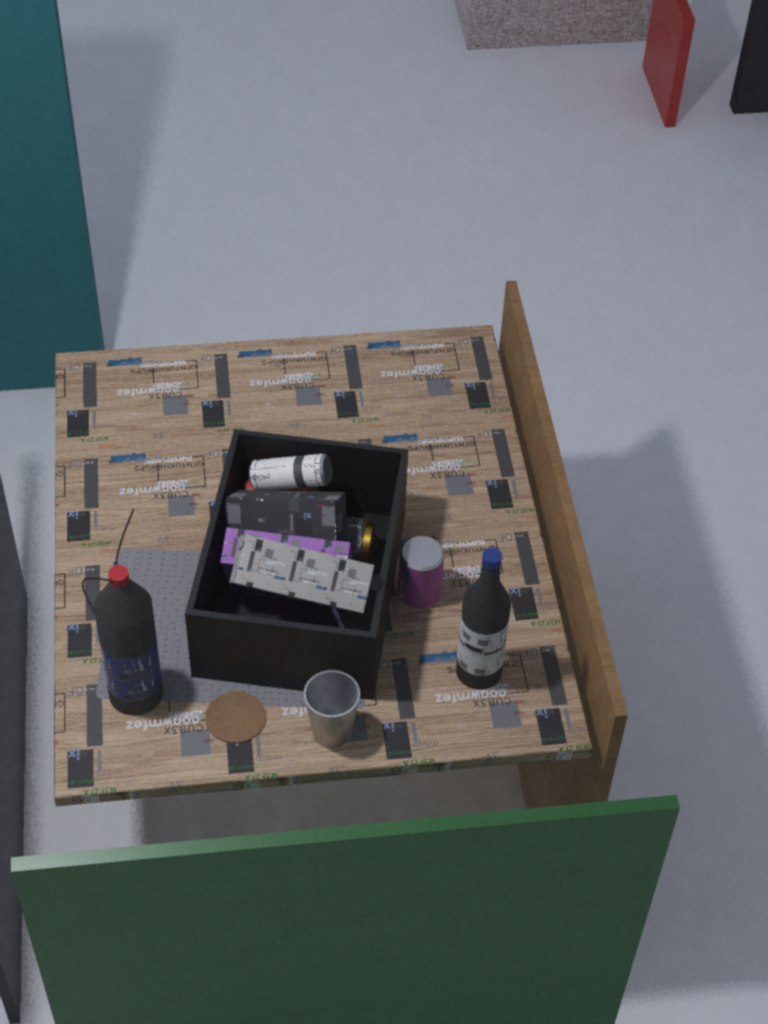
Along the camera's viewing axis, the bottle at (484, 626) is 2.63 m out.
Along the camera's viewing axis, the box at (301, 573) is 2.63 m out.
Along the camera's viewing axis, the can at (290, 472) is 2.84 m out.
